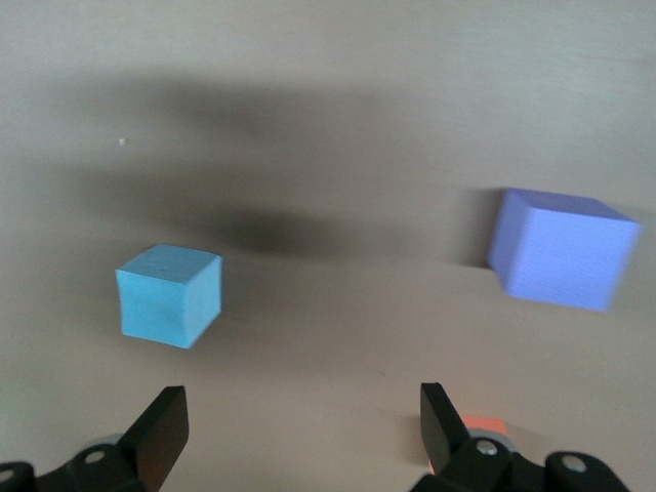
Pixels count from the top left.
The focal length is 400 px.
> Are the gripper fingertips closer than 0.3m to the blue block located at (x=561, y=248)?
Yes.
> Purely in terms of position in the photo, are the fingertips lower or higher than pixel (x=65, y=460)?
Higher.
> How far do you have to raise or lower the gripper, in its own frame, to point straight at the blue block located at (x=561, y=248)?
Up by 0.050m.
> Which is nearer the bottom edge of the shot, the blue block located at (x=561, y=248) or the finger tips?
The finger tips.
